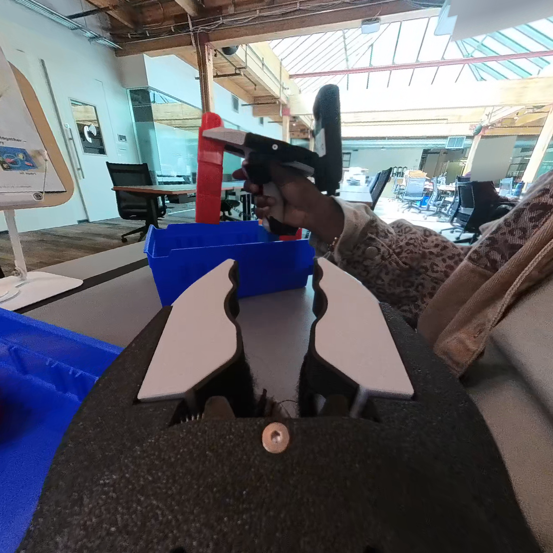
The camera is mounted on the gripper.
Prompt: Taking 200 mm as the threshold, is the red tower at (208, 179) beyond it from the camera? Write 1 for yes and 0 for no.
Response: 1

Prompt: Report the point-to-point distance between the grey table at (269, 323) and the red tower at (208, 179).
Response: 217 mm

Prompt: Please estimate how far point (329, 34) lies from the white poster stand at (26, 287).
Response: 5857 mm

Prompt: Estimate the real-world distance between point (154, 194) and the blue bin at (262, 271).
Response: 2481 mm

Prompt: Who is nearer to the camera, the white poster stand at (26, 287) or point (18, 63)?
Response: the white poster stand at (26, 287)

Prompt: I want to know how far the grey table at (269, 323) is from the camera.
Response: 347 mm

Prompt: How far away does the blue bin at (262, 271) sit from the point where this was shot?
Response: 407 mm

